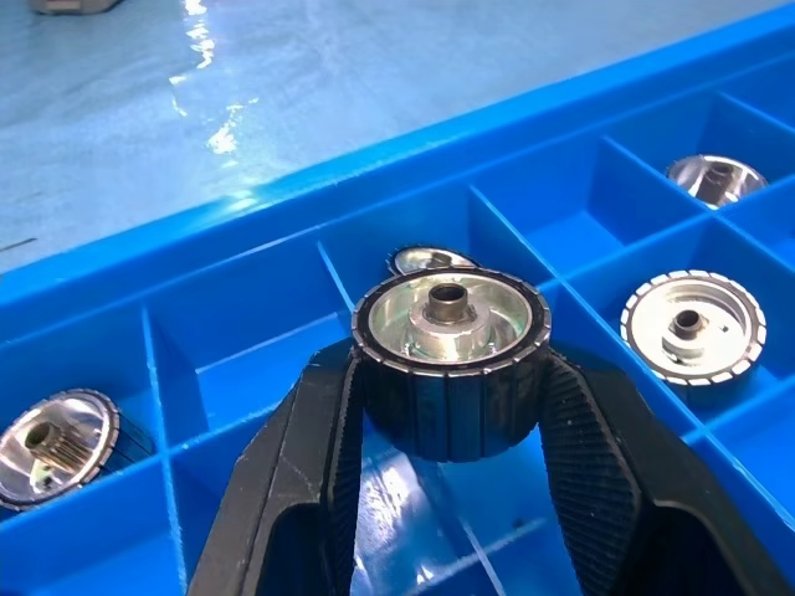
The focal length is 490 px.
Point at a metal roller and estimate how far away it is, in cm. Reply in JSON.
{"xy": [451, 340], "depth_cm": 8.4}
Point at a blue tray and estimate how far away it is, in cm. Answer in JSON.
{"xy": [288, 255], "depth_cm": 15.4}
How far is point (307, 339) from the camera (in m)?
0.177
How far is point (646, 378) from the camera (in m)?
0.123
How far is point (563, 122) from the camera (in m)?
0.166
